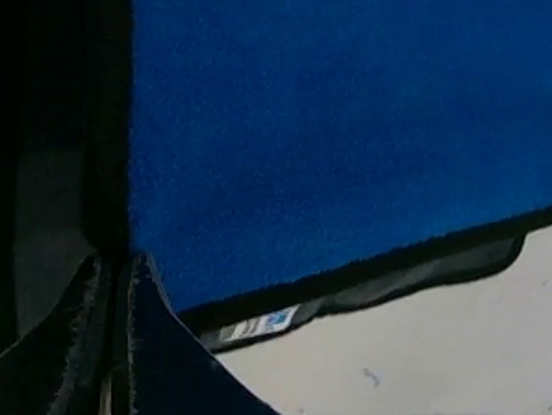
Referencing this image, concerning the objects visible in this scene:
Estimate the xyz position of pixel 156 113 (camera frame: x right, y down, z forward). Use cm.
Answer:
(-2.5, -1.9, 14.5)

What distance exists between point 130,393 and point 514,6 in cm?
18.9

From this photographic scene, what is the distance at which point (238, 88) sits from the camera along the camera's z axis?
159 mm

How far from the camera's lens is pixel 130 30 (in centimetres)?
13.8

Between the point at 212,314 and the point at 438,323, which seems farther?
the point at 438,323

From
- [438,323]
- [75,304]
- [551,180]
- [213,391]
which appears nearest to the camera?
[213,391]

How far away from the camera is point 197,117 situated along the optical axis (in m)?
0.152

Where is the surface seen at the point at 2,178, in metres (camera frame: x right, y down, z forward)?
(-0.070, -0.007, 0.178)

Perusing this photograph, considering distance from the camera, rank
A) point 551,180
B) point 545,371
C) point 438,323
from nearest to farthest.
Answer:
point 551,180
point 438,323
point 545,371

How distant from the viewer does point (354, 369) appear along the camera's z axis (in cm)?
36.4

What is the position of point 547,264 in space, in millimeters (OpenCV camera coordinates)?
(150, 30, 438)

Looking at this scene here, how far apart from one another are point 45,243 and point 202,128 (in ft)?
0.163

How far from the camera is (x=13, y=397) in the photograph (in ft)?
0.247

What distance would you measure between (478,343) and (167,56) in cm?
34.0

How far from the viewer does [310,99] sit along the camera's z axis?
0.175m

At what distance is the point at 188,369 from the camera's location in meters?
0.087

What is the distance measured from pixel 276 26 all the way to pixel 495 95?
0.090 m

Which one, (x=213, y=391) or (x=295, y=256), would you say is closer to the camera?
(x=213, y=391)

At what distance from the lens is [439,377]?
430mm

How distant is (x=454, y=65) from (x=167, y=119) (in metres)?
0.100

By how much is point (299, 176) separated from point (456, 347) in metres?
0.275

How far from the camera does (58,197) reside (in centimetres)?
15.8
